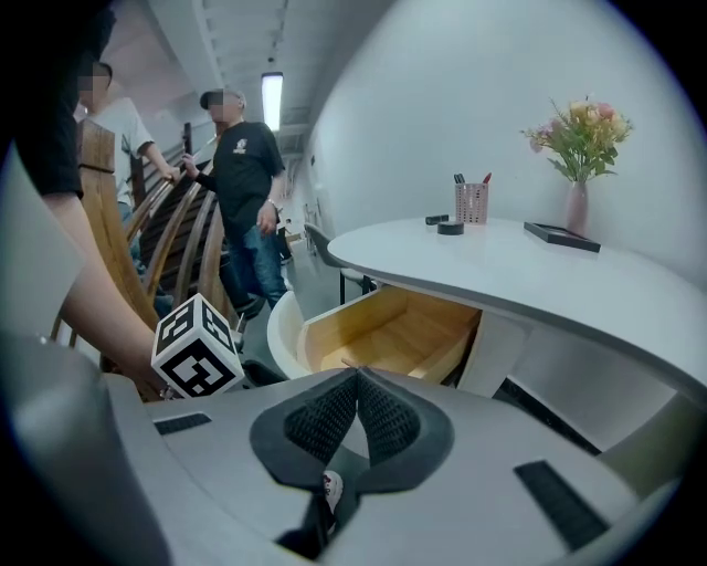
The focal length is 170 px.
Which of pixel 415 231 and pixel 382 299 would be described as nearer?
pixel 415 231

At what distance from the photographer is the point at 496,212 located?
19.06 inches

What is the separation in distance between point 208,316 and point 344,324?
26.5 centimetres

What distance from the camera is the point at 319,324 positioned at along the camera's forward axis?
0.331 meters

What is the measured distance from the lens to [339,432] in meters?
0.077

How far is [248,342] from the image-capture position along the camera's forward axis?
51.93 inches

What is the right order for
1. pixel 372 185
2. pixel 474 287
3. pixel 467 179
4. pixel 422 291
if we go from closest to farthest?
1. pixel 474 287
2. pixel 422 291
3. pixel 467 179
4. pixel 372 185

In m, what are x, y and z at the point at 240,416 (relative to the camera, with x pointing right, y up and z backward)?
(-0.041, -0.047, -0.042)

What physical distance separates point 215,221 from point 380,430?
6.711 ft

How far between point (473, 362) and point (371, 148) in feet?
4.500

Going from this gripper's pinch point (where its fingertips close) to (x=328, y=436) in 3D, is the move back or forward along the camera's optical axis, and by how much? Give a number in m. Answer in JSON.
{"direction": "back", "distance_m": 0.038}

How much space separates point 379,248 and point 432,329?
0.846ft

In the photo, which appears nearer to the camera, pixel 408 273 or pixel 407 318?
pixel 408 273

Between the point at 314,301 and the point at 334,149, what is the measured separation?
176.8 centimetres

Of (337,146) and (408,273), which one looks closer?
(408,273)

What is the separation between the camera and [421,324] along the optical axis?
40.0cm

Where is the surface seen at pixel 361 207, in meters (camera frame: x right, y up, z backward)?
(0.054, 0.705, -1.486)

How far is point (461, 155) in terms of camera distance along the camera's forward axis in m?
0.516

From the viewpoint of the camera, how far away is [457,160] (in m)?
0.541

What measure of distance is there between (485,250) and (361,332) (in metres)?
0.306

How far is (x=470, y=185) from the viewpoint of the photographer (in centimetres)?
32.1

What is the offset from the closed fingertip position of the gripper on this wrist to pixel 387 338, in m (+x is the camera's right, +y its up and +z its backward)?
(0.081, -0.080, -0.274)

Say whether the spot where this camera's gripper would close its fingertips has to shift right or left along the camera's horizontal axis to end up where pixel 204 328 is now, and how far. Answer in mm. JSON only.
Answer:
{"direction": "left", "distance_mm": 121}

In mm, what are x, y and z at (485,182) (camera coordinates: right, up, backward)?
(308, 237, -304)

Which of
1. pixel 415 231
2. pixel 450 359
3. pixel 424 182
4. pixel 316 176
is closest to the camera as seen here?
pixel 450 359

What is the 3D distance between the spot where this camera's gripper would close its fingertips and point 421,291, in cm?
9.2

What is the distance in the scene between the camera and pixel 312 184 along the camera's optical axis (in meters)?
3.044
